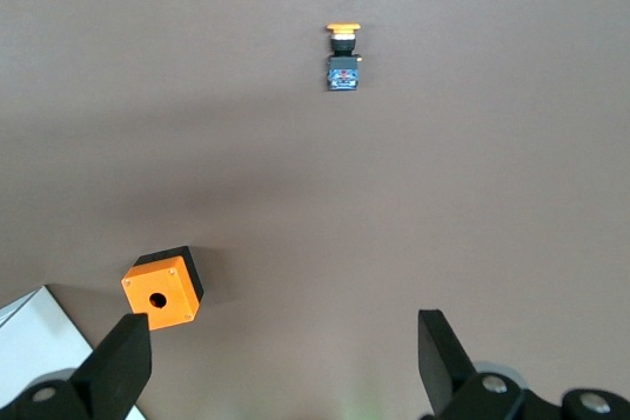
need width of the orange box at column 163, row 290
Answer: 3.4 in
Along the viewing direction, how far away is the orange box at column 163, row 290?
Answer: 22.2 in
